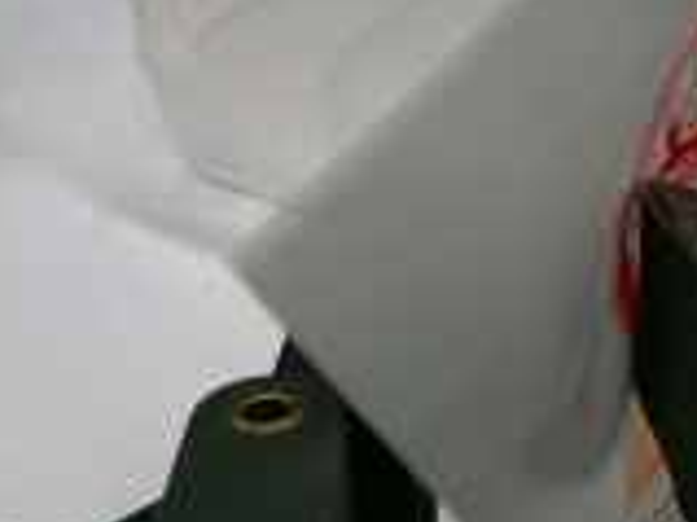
Question: Say the depth of point (344,414). No need to be exact. Don't use digits.
Answer: eight centimetres

Question: Compared with point (28,186), is point (383,41) farther from the camera? Answer yes or no.
Answer: no

Question: I want to know how far point (76,225) is from the camera. No need to be exact. Don't use digits.
Answer: thirty-five centimetres

Question: Determine the distance from point (76,225) to point (344,414). No need to be exact. Don't use digits.
Answer: twenty-nine centimetres

Question: Report the depth value at point (32,366). No need to be exact. Don't use digits.
Answer: thirty centimetres

Question: Of point (212,10) and point (168,344), which one is farther from the camera?
Answer: point (212,10)

